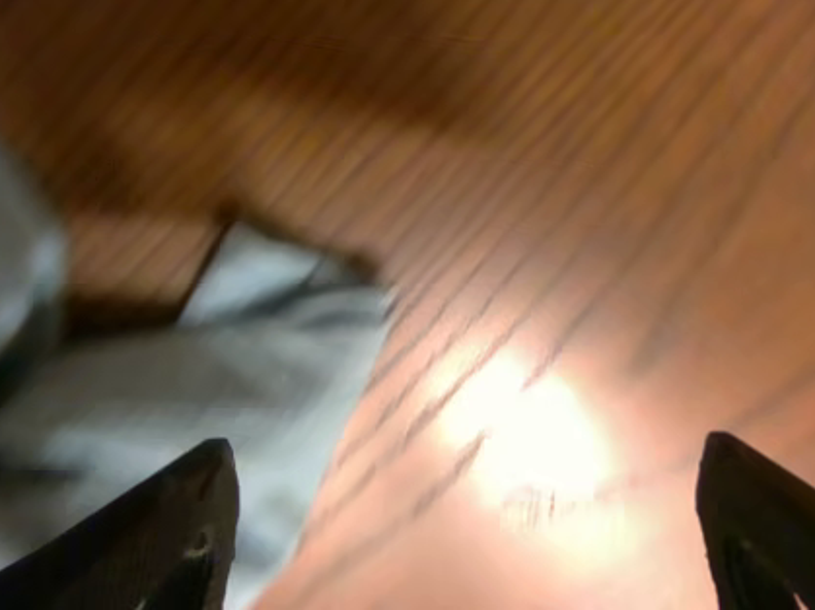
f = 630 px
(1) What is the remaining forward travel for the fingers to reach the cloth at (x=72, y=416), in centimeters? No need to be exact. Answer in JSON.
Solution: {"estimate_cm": 3}
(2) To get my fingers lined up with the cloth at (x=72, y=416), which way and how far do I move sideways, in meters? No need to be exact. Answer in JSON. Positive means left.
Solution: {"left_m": 0.08}
